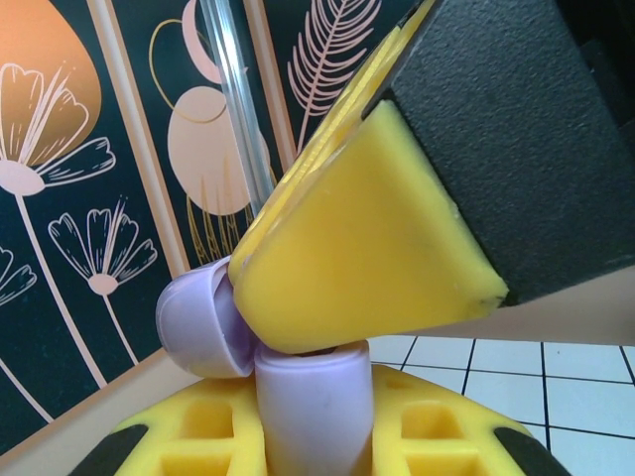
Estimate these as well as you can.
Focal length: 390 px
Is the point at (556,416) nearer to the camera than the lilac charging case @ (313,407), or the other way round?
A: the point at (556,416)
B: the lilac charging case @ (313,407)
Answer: B
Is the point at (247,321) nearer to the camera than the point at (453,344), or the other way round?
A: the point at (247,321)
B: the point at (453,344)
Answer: A
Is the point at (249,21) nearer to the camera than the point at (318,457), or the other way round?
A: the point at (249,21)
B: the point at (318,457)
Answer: B
